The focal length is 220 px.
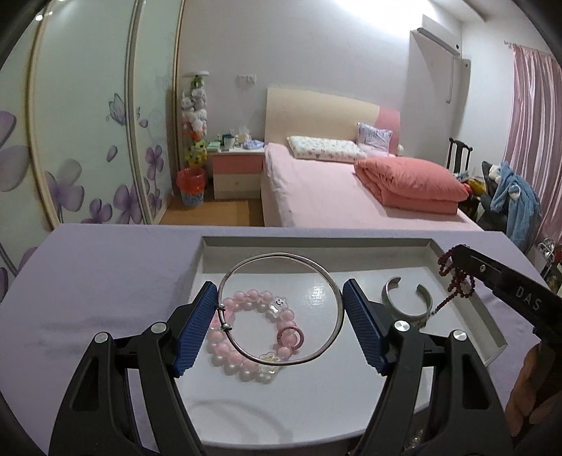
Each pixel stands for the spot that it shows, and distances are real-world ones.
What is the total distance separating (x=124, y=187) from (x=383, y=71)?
2.555 metres

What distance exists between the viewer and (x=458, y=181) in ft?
3.447

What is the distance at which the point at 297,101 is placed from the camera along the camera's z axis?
1759mm

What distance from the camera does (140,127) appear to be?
110.0cm

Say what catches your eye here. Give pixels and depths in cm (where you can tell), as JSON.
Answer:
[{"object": "open silver cuff", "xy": [407, 298], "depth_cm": 21.8}, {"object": "pink bead bracelet", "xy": [246, 336]}, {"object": "lavender tabletop", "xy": [105, 281], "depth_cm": 19.5}, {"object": "silver bangle", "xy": [281, 309]}, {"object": "white tray", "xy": [492, 330]}]

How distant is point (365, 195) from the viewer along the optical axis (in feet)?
3.947

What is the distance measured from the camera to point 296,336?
0.169m

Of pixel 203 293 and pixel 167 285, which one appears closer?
pixel 203 293

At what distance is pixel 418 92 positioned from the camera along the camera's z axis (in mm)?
1779

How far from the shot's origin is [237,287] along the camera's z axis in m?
0.220

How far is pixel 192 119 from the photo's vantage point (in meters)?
1.590

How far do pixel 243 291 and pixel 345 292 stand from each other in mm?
132

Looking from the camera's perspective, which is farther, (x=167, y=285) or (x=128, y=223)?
(x=128, y=223)

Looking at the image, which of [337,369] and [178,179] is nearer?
[337,369]

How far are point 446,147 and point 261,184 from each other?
2582 millimetres

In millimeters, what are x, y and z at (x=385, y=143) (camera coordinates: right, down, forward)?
(1085, -871, 1927)

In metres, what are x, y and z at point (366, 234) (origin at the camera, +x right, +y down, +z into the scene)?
(0.116, 0.010, 0.278)

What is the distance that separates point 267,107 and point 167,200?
1.234 m
